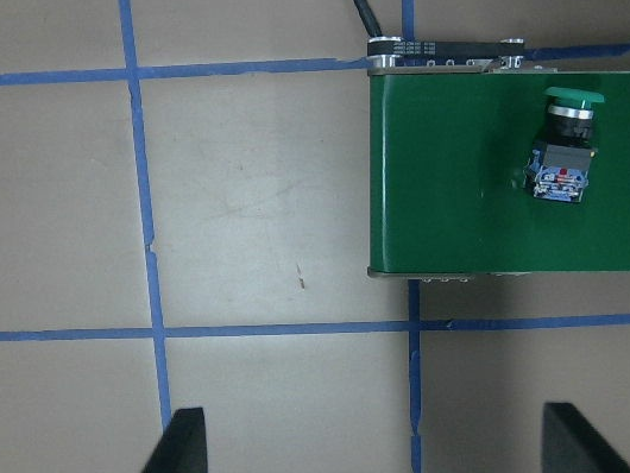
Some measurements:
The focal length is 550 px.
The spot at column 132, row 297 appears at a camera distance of 0.523m.
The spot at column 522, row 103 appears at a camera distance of 0.397m.
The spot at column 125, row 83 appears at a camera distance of 0.480m.
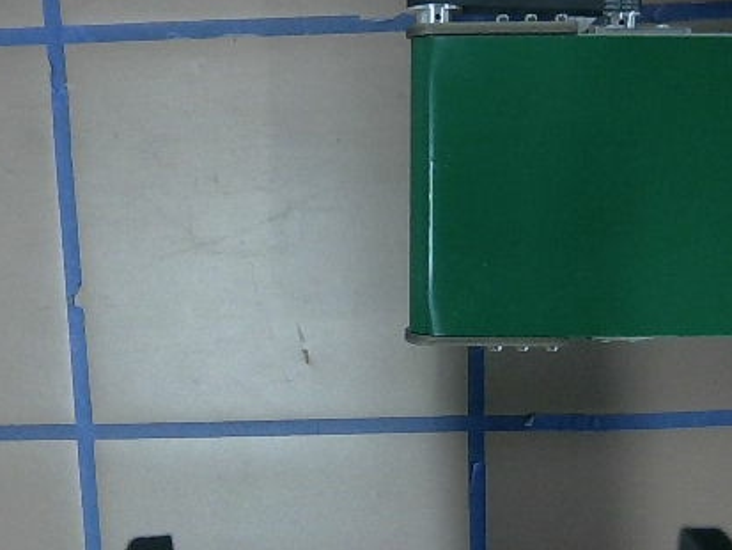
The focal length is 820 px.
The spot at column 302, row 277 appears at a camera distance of 0.490m.
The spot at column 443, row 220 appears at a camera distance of 0.411m.
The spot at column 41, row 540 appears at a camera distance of 0.521m.
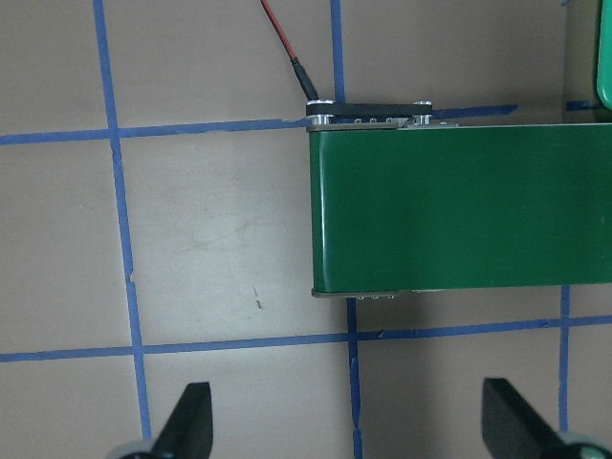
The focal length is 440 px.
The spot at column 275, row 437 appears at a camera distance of 0.513m.
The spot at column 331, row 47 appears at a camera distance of 0.456m.
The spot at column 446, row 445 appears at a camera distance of 0.519m.
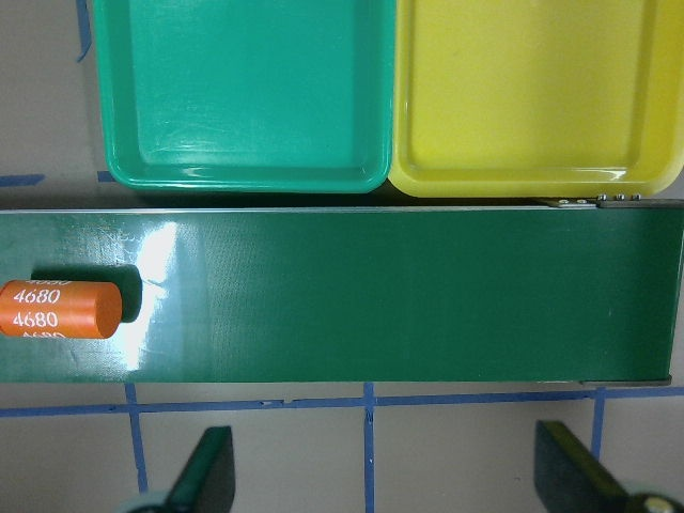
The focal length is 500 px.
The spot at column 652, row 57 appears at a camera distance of 0.438m.
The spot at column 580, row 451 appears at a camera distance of 0.124m.
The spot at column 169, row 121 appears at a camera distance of 0.451m.
